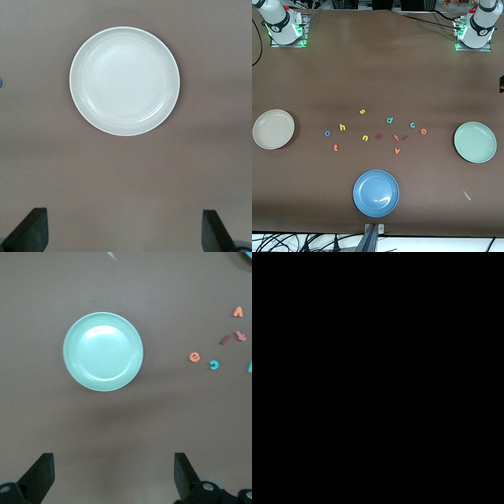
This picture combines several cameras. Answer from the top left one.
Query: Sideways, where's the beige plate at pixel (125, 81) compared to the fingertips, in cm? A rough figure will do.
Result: Left 2 centimetres.
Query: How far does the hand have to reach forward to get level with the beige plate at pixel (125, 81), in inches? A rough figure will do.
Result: 13 inches.
